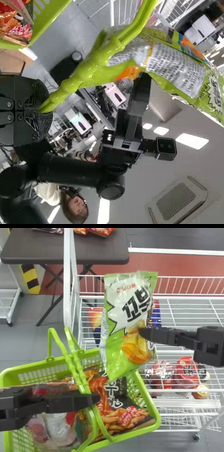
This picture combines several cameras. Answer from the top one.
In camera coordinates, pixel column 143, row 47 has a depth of 7.0 inches.
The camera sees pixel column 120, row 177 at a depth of 16.8 inches.
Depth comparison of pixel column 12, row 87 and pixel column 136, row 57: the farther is pixel column 136, row 57.
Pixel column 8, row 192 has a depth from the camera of 17.6 inches.
